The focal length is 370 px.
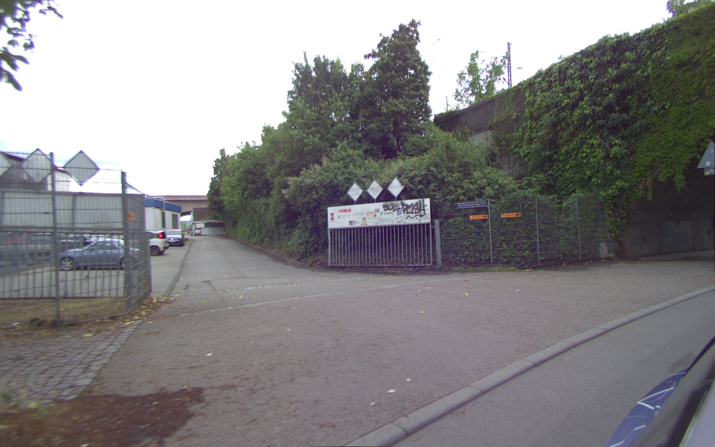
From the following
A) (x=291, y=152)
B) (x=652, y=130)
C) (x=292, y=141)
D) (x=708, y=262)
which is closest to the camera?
(x=708, y=262)

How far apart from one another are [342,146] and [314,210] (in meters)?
3.19

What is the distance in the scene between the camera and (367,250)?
15.4 metres

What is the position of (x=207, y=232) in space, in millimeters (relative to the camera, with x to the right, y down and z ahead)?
(-25318, 2319, 64482)

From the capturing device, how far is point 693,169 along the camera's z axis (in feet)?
45.1

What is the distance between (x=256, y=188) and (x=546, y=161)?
756 inches

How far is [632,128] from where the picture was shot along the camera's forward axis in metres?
13.5

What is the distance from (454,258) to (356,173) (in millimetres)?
5623

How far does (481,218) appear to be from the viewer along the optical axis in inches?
502

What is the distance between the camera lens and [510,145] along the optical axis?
1815 cm

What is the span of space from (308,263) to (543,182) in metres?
10.8

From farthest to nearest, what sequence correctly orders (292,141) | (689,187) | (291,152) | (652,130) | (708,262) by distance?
(292,141) > (291,152) > (689,187) > (652,130) > (708,262)

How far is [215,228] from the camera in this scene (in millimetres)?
65008

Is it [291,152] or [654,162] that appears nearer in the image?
[654,162]

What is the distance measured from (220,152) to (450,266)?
48.8 metres

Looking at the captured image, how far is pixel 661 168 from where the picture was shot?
512 inches

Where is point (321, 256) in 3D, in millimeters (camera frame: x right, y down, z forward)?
(-1403, 1606, 16783)

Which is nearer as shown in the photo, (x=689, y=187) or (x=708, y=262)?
(x=708, y=262)

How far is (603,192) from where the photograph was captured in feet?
46.0

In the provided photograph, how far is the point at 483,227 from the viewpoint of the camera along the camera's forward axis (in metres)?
12.9

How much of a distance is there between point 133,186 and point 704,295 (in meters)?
11.3

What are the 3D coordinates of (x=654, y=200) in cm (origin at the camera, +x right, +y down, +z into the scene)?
(1168, -72, 1430)

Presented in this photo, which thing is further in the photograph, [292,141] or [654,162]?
[292,141]
